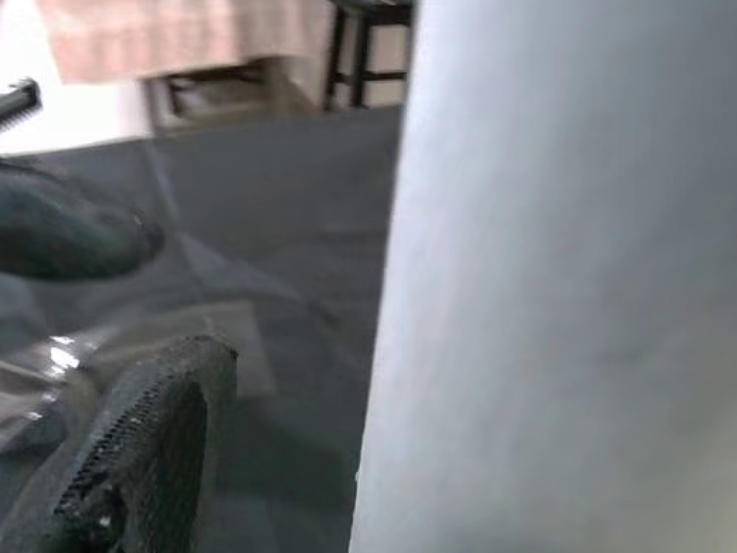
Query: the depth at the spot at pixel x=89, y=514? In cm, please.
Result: roughly 5.9 cm
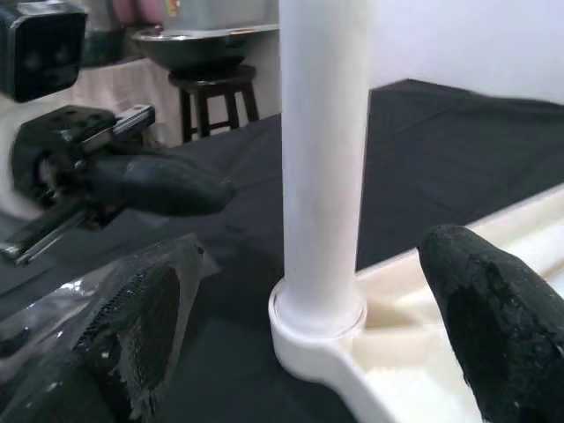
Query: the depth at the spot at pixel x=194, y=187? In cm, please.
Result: roughly 17.3 cm
